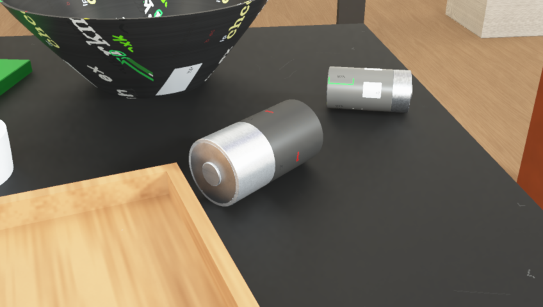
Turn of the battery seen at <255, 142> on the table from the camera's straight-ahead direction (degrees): 42
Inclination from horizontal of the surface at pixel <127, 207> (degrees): 0
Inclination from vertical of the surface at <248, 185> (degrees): 12
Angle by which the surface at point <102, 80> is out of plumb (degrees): 39
